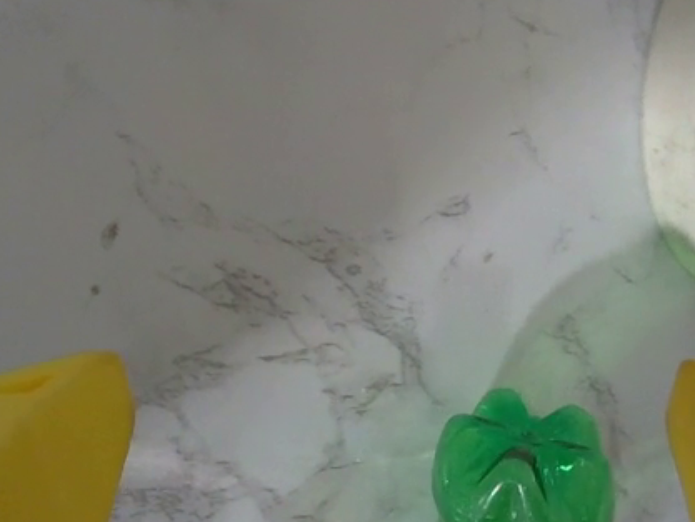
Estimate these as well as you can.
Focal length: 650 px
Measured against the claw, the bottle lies right.
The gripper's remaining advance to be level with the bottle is 6 cm.
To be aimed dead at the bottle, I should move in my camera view down.
